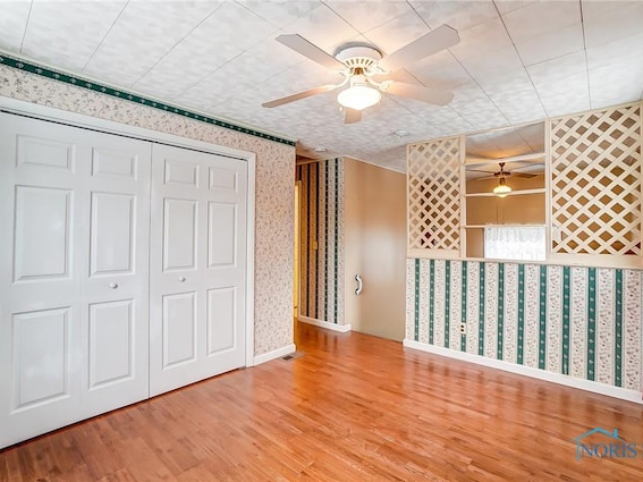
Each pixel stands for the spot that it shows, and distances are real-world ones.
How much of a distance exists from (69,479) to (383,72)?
2.89 meters

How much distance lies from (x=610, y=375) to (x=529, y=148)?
2.48 meters

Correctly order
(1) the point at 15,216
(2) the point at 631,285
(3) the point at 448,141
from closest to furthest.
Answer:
(1) the point at 15,216 < (2) the point at 631,285 < (3) the point at 448,141

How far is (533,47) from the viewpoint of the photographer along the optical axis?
1.85 metres

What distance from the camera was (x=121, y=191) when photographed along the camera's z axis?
256 centimetres

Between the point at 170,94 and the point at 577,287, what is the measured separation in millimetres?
3756

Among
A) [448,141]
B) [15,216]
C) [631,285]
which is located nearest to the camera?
[15,216]

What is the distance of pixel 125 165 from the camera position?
2.59m

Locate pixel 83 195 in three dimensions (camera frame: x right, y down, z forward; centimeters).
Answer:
(-164, -31, 239)

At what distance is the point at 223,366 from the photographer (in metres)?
3.22

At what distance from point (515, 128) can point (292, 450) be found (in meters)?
3.38

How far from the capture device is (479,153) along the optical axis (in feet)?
13.6

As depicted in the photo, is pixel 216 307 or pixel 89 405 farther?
pixel 216 307

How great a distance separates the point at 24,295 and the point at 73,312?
11.3 inches

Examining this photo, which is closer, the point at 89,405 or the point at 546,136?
the point at 89,405

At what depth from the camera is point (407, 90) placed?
188 centimetres

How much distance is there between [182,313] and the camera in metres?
2.93

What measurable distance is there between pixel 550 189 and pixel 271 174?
2.71 m

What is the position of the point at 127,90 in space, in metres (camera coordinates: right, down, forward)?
(-1.44, -1.12, 2.56)

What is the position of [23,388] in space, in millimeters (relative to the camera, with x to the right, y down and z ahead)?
(-1866, 925, 2184)

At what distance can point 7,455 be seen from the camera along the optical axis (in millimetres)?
2068

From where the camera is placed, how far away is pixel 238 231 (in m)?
3.30
